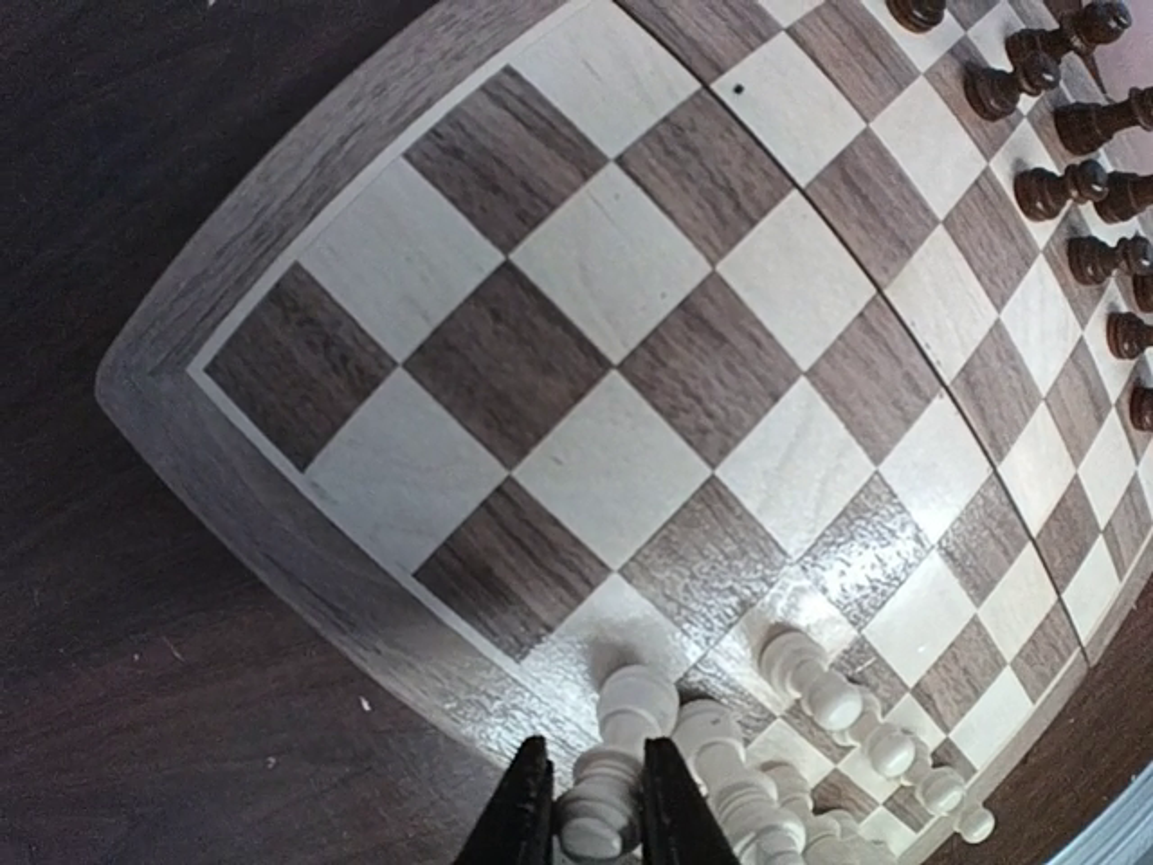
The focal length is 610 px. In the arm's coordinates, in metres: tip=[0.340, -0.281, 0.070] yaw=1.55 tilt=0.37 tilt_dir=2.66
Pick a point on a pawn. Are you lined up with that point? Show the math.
Pawn: at (995, 91)
Where the gripper would land: (599, 765)
Offset right in the image ≈ 0.111 m
Offset up in the image ≈ 0.146 m
Image right, in the arm's axes = (cos(yaw), sin(yaw)) = (cos(1.55), sin(1.55)) = (0.021, 1.000)
Image up, in the arm's axes = (-sin(yaw), cos(yaw)) = (-1.000, 0.021)
Move = offset right × image right + offset up × image up = 0.111 × (0.021, 1.000) + 0.146 × (-1.000, 0.021) = (-0.144, 0.114) m
Goal = tip + move = (0.340, -0.281) + (-0.144, 0.114) = (0.196, -0.167) m
Length of the move = √((-0.144)² + 0.114²) = 0.184 m
Lined up (within 0.02 m)? 0.184 ≥ 0.02, so no
